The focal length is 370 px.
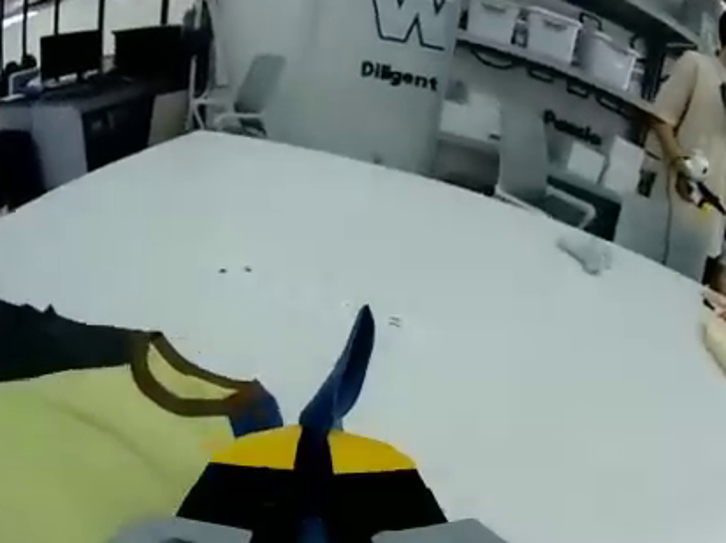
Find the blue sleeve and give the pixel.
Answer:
(345, 364)

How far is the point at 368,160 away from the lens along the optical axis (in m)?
2.583

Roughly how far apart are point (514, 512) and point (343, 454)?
0.914 ft

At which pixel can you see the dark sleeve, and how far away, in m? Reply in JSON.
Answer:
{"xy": [29, 329], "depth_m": 0.280}

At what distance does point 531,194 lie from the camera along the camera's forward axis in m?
1.580

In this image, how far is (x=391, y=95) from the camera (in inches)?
91.40

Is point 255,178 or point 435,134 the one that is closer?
point 255,178

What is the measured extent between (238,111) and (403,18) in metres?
1.257

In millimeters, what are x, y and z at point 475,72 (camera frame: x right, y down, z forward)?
(783, -1273, 2115)

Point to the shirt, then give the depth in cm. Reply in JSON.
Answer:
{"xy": [37, 487], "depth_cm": 16.8}

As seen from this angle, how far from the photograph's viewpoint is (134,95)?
1.764 metres

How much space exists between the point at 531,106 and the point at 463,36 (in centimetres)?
87.5

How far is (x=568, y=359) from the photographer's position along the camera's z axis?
0.446m

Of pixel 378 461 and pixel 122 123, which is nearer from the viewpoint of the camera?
pixel 378 461

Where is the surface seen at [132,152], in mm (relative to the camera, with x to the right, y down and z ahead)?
(-1439, -765, 1942)

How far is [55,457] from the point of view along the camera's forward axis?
0.641ft

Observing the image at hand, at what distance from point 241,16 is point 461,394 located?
2.494 metres

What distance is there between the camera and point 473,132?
186.7 centimetres

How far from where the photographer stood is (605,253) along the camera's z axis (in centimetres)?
68.1

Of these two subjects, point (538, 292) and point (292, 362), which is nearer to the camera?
point (292, 362)
